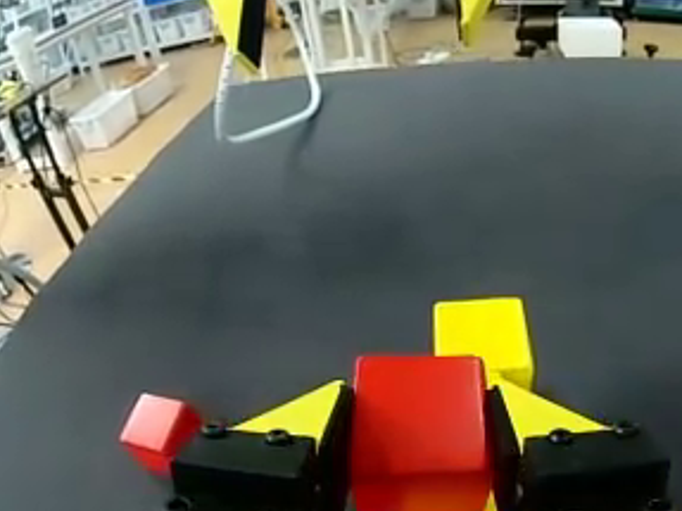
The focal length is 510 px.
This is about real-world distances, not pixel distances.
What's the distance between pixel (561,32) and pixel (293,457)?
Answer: The distance is about 2557mm.
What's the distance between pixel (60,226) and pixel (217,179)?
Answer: The distance is about 1354mm.
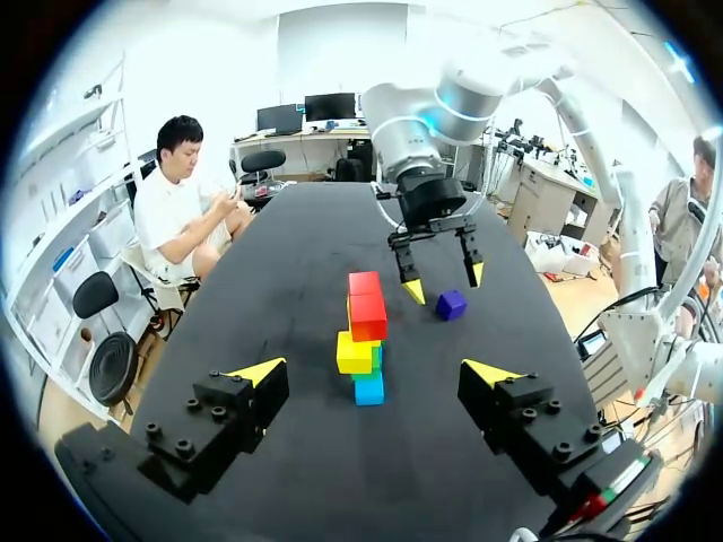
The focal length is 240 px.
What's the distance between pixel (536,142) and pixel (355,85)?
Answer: The distance is about 2256mm.
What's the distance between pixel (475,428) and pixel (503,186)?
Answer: The distance is about 2926mm.
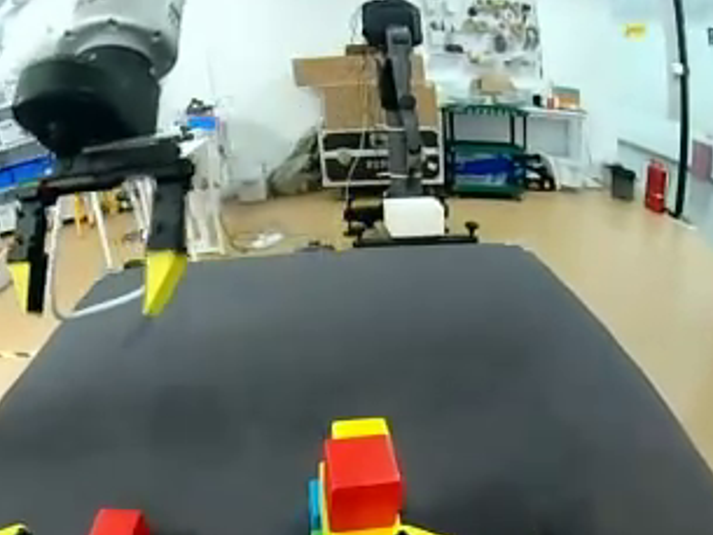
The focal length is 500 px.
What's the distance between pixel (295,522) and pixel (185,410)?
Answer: The distance is about 165mm.
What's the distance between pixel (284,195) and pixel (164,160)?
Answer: The distance is about 4035mm.
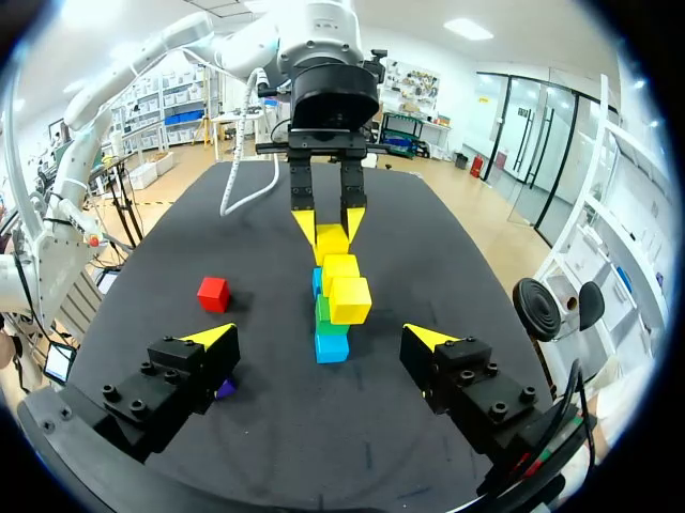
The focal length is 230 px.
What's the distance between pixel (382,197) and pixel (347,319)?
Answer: The distance is about 407mm.
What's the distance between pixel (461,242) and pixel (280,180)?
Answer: The distance is about 449mm.
